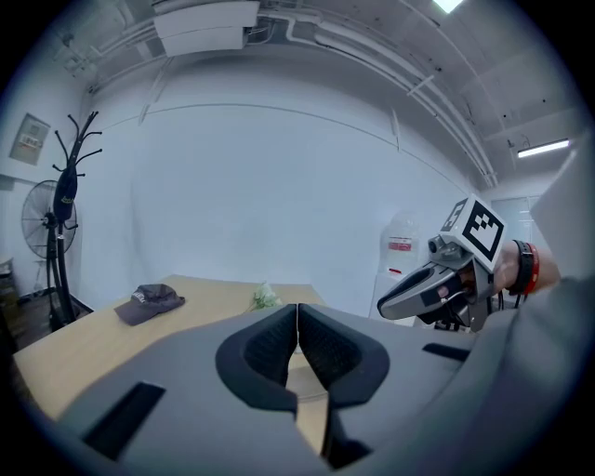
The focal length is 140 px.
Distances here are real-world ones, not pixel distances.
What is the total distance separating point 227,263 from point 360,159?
1506 mm

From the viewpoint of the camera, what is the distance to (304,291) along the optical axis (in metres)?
0.93

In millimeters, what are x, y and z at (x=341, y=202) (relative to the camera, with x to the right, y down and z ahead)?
(380, -289, 1171)

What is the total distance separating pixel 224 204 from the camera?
3.129ft

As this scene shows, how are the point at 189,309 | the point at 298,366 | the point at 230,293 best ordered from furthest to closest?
the point at 230,293 > the point at 189,309 > the point at 298,366

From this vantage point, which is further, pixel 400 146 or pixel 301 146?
pixel 400 146

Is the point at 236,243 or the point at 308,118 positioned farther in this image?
the point at 308,118

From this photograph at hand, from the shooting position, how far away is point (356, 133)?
1.23 m

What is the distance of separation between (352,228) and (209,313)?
1.18m

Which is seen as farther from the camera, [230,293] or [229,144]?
[229,144]

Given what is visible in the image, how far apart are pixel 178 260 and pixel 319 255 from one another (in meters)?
1.10

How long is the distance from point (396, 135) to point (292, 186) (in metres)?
1.67

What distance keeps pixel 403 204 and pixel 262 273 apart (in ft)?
5.40

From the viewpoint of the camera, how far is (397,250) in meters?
1.11

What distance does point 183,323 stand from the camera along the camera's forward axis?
1.314 ft

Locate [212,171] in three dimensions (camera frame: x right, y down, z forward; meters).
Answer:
(-0.646, -0.488, 0.926)

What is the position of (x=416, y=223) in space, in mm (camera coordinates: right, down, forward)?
(1096, -111, 1081)

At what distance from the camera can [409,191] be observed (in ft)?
4.60

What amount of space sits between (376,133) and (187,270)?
91.27 inches

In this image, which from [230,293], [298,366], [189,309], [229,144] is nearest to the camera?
[298,366]

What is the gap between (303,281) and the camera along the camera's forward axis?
1091 millimetres

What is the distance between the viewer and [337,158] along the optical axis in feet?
3.83

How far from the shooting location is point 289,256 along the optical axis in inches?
41.94
